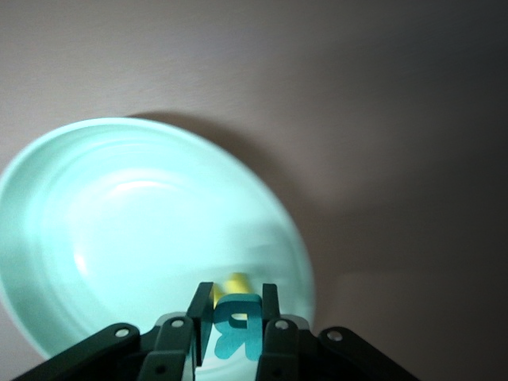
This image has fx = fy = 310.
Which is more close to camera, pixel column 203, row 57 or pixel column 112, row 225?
Pixel column 203, row 57, by the look of it.
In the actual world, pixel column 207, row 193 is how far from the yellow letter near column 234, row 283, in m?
I'd say 0.058 m.
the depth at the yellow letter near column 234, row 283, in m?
Its depth is about 0.189 m.
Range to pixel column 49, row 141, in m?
The camera is 0.161 m from pixel column 49, row 141.
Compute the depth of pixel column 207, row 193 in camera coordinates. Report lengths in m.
0.180 m from the camera.
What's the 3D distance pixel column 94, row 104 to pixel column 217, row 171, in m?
I'd say 0.084 m.
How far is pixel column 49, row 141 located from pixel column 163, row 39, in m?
I get 0.081 m.
